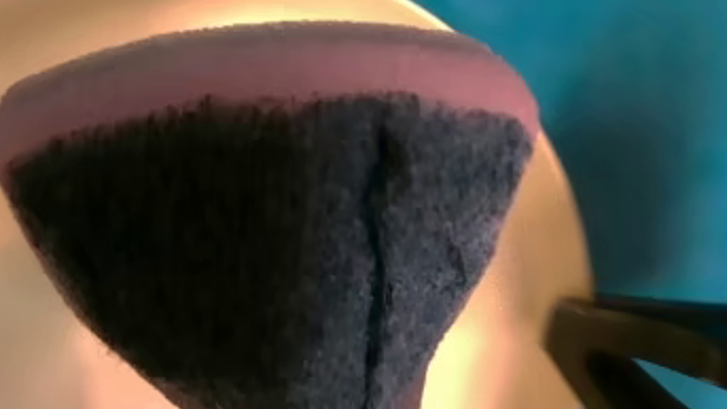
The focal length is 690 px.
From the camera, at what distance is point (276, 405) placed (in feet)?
0.24

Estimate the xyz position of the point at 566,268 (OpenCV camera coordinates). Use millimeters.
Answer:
(55, 18, 190)

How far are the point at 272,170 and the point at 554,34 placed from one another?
0.14m

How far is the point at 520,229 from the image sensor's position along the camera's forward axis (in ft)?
0.60

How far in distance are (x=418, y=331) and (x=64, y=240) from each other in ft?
0.13

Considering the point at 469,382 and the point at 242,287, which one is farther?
the point at 469,382

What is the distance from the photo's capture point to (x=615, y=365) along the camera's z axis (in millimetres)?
168

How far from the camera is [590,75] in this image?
189 mm

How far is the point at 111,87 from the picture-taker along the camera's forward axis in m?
0.07

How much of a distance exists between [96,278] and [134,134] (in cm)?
1.7

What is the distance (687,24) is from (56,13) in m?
0.16

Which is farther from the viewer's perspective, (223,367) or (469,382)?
(469,382)

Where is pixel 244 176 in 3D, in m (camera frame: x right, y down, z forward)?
(-0.012, -0.003, 0.067)

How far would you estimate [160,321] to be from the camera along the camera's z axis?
7.2 centimetres

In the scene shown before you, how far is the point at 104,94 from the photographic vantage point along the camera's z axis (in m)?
0.07

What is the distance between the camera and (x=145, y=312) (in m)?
0.07

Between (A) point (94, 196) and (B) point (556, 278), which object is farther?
(B) point (556, 278)

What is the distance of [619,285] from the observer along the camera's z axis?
0.673 feet

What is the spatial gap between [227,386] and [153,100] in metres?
0.03

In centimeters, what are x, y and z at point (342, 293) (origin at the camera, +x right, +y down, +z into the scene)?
(-0.2, 0.9, 7.1)

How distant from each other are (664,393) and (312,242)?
0.429 feet
